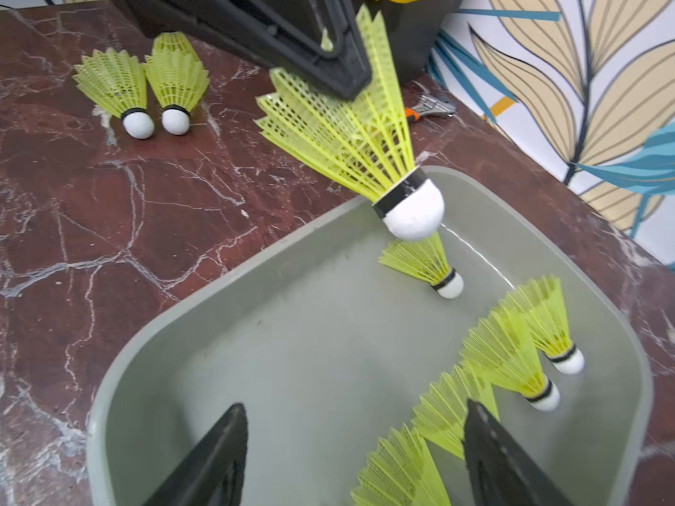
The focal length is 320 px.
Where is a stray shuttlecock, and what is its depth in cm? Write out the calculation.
Pixel: (109, 77)
Endpoints: (104, 109), (142, 67)
Size in pixels = √((142 − 104)² + (109 − 67)²) = 57 px
Real size ≈ 5.7 cm
Depth = focal length × real size / size in pixels = 320 × 5.7 / 57 = 32.0 cm
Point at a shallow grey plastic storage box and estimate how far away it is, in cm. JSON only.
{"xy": [320, 338], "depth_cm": 26.8}
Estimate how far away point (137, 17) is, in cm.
11.6
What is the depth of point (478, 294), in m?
0.323
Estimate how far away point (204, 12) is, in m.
0.095
